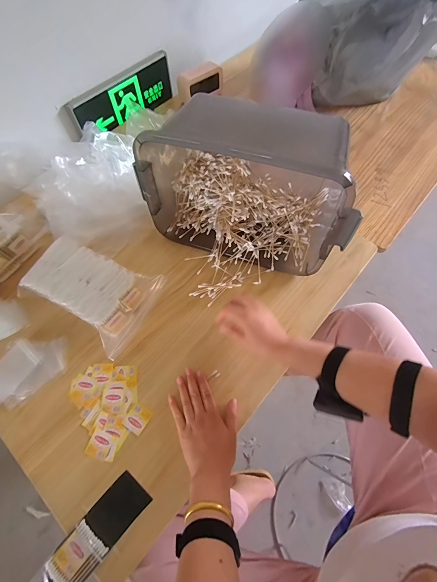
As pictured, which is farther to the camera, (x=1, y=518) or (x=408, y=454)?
(x=1, y=518)

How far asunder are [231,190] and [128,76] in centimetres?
49.0

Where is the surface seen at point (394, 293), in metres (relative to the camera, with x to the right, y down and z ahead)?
(0.690, 0.012, 1.094)

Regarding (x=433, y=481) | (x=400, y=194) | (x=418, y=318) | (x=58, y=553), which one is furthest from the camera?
(x=418, y=318)

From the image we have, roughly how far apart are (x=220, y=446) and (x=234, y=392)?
95 mm

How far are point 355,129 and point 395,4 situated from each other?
32.9 cm

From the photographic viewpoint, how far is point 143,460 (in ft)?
1.552

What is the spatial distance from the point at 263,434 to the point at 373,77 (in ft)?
3.749

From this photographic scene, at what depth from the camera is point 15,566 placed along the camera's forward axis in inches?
32.21

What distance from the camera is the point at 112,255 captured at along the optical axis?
64.8 centimetres

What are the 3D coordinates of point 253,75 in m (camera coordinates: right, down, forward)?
(0.102, -0.632, 0.815)

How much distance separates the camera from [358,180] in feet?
2.324

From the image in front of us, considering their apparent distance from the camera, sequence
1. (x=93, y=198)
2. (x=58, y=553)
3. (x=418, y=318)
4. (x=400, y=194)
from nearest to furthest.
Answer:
(x=58, y=553)
(x=93, y=198)
(x=400, y=194)
(x=418, y=318)

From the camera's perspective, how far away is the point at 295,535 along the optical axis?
0.805m

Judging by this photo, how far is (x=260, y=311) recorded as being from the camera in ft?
1.578

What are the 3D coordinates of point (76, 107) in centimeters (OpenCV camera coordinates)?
(-35.6, -46.1, 69.8)

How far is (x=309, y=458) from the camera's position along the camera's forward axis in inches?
35.04

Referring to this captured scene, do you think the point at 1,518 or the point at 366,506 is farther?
the point at 1,518

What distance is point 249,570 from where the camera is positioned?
1.385 feet

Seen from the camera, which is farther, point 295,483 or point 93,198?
point 295,483

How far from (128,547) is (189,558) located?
199 mm

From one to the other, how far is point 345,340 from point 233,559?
14.66 inches

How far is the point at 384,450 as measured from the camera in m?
0.445
